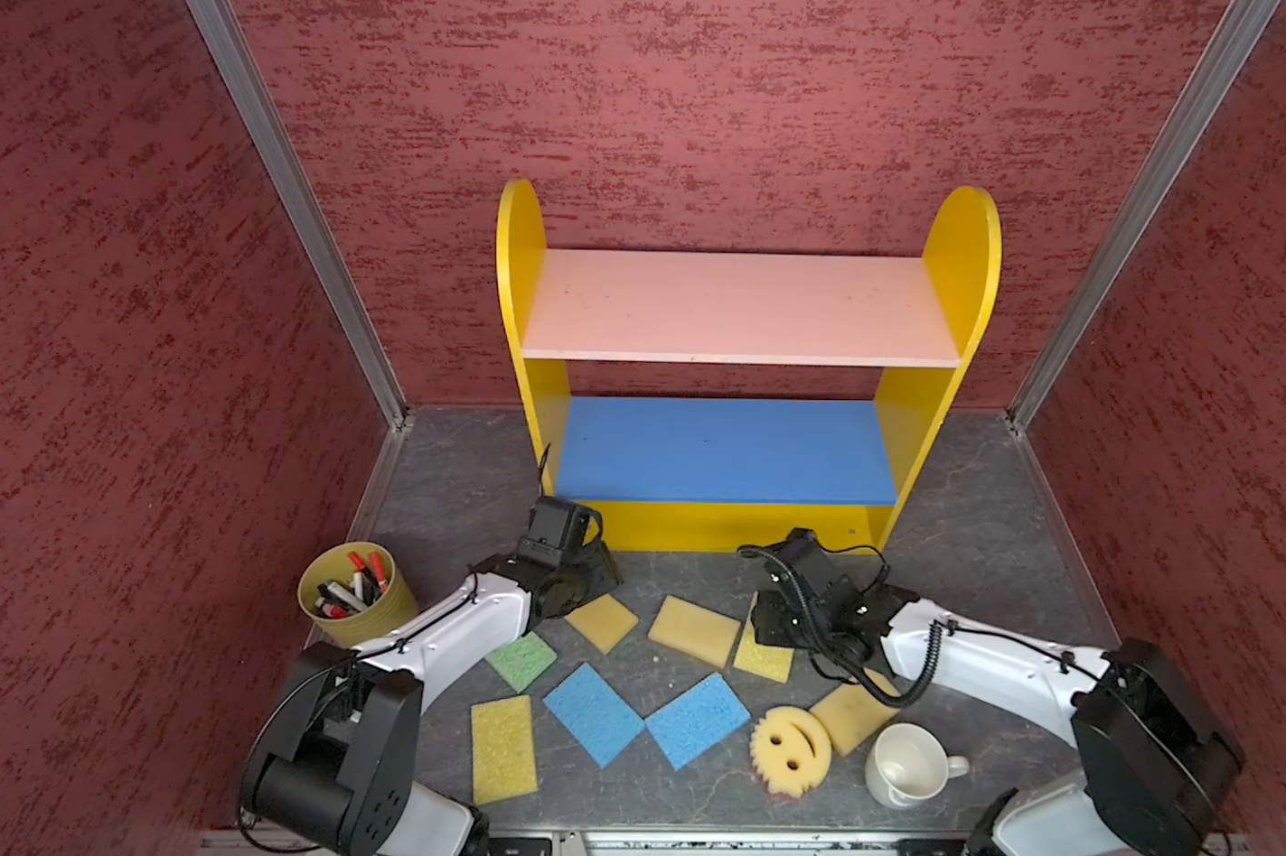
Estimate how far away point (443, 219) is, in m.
0.974
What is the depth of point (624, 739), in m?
0.839
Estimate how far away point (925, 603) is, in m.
0.616
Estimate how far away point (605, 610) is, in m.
0.959
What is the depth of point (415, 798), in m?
0.548
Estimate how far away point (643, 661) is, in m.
0.920
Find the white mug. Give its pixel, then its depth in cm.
(907, 766), 82.8 cm
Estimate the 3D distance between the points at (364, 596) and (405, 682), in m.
0.497
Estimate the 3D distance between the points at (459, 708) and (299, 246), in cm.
71.6
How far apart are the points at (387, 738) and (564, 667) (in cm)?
48.9
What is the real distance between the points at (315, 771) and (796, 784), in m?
0.545
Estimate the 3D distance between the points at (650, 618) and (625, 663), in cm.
7.3
